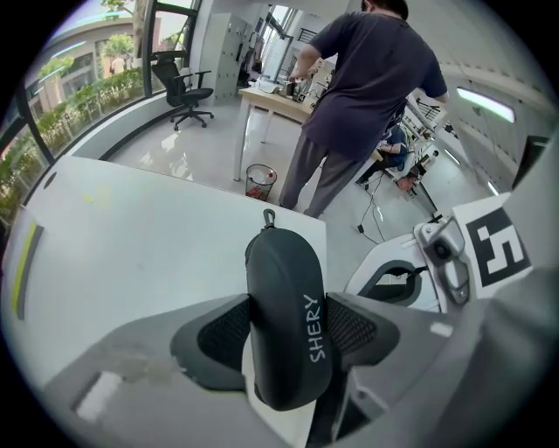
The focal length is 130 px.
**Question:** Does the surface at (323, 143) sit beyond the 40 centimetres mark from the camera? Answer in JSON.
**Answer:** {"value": true}

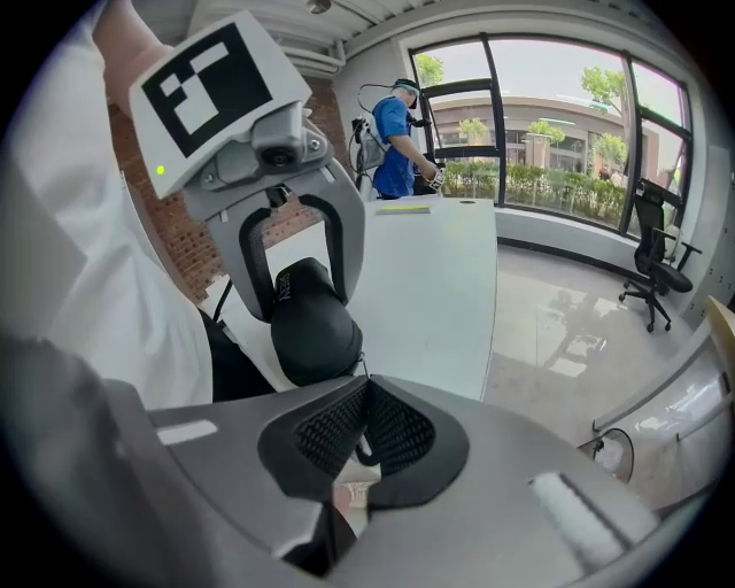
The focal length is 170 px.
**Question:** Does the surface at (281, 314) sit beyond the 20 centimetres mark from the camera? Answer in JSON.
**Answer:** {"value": false}

